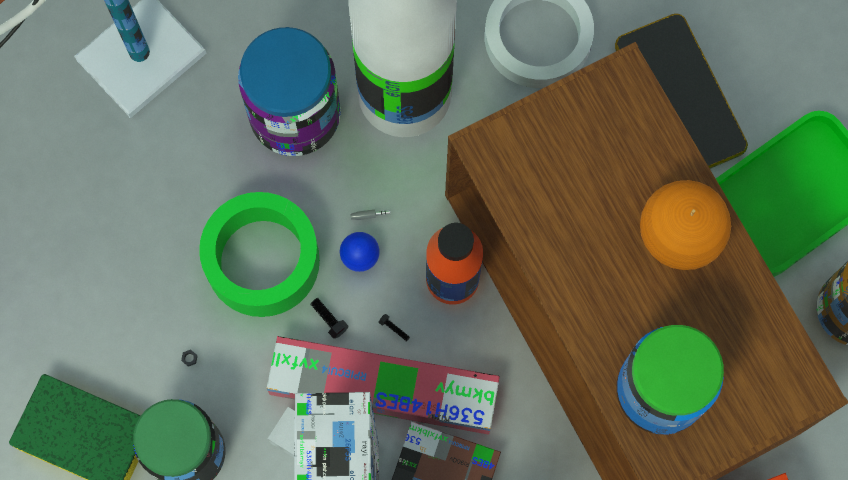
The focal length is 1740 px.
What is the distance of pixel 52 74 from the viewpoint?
5.384ft

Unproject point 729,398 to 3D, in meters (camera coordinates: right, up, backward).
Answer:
(0.243, -0.126, -1.384)

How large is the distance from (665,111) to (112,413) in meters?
0.546

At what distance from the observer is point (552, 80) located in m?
1.622

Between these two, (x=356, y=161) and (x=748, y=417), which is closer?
(x=748, y=417)

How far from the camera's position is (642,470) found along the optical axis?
137.0 cm

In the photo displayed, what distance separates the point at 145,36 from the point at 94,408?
1.167 feet

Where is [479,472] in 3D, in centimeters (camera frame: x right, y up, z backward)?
(4.9, -20.3, -152.4)

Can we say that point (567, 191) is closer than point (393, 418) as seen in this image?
Yes

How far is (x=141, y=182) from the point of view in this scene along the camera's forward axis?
1.615 meters

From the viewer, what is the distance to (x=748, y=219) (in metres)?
1.605

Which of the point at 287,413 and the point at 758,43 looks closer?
the point at 287,413

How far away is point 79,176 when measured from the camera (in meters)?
1.617

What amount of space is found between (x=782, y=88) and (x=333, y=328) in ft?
1.573

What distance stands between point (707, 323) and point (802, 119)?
30.4 centimetres

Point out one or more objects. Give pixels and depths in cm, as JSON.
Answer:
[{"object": "ball", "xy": [359, 251], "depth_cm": 156.3}, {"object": "tray", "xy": [792, 189], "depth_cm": 161.3}]

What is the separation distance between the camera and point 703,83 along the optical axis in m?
1.632

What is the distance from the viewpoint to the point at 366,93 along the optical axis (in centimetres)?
155.3
